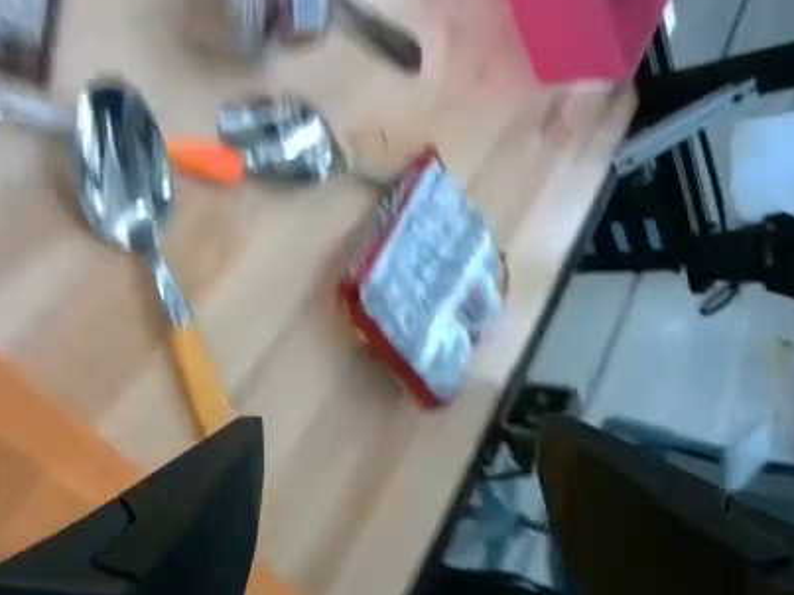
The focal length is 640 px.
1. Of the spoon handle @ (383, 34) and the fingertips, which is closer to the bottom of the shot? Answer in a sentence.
The fingertips are closer to the bottom edge than the spoon handle @ (383, 34).
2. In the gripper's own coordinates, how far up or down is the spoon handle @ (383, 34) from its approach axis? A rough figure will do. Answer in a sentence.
In the gripper's own frame, the vertical correction needed to align with the spoon handle @ (383, 34) is 0.09 metres up.
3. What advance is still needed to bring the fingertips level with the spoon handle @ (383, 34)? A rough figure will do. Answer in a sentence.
In the pointing direction, the distance still to close between the jaws and the spoon handle @ (383, 34) is 0.31 metres.
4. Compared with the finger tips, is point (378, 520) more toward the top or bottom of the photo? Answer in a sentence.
Point (378, 520) is nearer the bottom of the photo than the finger tips.
